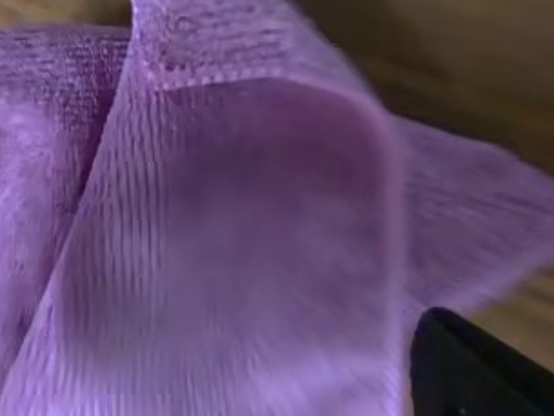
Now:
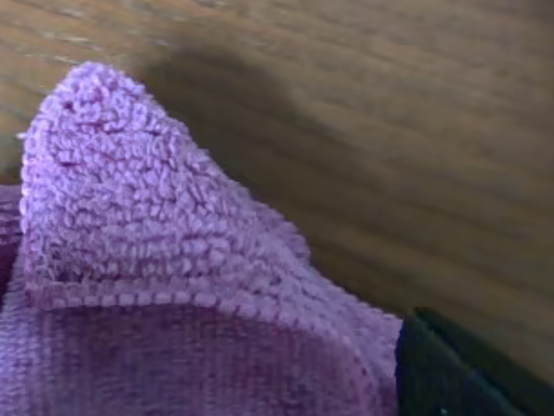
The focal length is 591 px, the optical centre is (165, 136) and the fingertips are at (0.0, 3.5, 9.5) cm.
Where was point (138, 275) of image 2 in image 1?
[227, 60]
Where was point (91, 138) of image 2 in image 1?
out of view
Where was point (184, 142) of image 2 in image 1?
out of view
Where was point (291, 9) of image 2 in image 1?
out of view
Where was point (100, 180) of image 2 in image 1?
out of view
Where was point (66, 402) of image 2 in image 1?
[170, 164]
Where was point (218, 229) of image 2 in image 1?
[285, 27]
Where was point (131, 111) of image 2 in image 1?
out of view
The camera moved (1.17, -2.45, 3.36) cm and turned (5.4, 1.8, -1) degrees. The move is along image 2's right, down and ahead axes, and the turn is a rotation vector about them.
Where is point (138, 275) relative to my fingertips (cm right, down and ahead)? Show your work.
Match in image 1: (227, 60)
Lens distortion: small
With the camera's turn undone = (227, 60) rotated by (-5.4, -1.8, 1) degrees = (209, 117)
Shift in y = 117 − 275 = -158 px
Pixels from centre = 117 − 136 = -19 px
Depth = (focal length × move down − pixels from centre × move ahead) / shift = (591 × (-2.45) − (-19) × 3.36) / (-158) = (-1447.95 − (-63.84)) / (-158) = -1384.11 / (-158) = 8.8 cm
Right of the camera = (x − centre x) × depth / focal length = (138 − 165) × 8.8 / 591 = -0.4 cm
Down from the camera = (y − centre y) × depth / focal length = (275 − 136) × 8.8 / 591 = 2.1 cm
Offset = (right, down, depth) − fingertips = (-0.4, 2.1, 8.8) − (0.0, 3.5, 9.5) = (-0.4, -1.4, -0.7) cm
Between the fingers? maybe
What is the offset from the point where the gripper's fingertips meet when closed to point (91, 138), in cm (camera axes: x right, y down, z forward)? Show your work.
Match in image 1: out of view, so can't triangulate
Depth by eye ≈ 9.4 cm
Right of the camera = (x − centre x) × depth / focal length = (91 − 165) × 9.4 / 591 = -1.2 cm
Down from the camera = (y − centre y) × depth / focal length = (138 − 136) × 9.4 / 591 = 0.0 cm
Offset = (right, down, depth) − fingertips = (-1.2, 0.0, 9.4) − (0.0, 3.5, 9.5) = (-1.2, -3.5, -0.1) cm
Between the fingers? no
